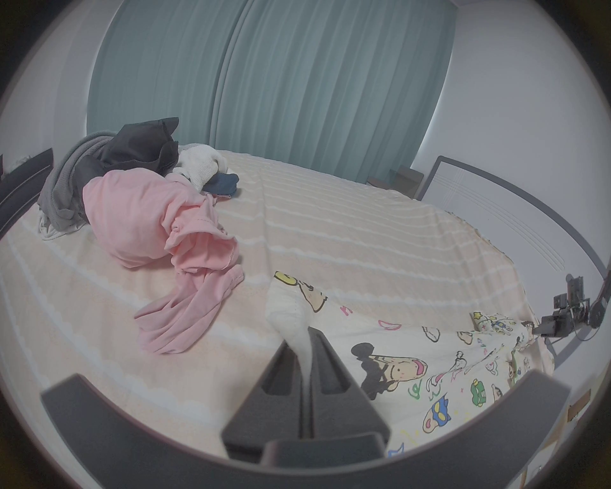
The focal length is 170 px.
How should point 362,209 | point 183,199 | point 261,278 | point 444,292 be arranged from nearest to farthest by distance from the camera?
point 183,199
point 261,278
point 444,292
point 362,209

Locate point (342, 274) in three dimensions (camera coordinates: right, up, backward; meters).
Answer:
(0.061, -0.048, -0.259)

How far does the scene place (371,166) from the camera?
4.513 ft

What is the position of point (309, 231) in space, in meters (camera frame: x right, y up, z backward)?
(0.010, 0.028, -0.344)

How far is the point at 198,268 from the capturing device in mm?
158

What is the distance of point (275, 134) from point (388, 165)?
1071 mm

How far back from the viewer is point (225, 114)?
954 millimetres

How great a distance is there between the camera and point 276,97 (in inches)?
36.72

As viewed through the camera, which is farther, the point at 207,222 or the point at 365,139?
the point at 365,139

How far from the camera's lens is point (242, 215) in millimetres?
321

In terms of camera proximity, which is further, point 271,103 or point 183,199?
point 271,103

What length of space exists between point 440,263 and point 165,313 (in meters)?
0.594

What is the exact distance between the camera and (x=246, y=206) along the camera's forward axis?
35.8 cm

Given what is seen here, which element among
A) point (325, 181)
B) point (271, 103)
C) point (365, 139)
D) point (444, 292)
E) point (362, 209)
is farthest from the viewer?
point (365, 139)

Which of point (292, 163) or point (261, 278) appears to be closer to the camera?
point (261, 278)

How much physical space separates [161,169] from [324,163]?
49.95 inches

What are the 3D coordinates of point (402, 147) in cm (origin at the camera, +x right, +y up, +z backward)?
(91.4, 90.5, -126.6)

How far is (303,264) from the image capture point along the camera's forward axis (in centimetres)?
25.4

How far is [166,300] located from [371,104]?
158.8 cm

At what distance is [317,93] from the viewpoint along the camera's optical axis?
93.7cm

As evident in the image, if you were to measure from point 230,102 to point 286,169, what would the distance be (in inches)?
31.12

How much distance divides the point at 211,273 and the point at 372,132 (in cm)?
150.7

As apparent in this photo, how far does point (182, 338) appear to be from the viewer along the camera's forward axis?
4.37 inches
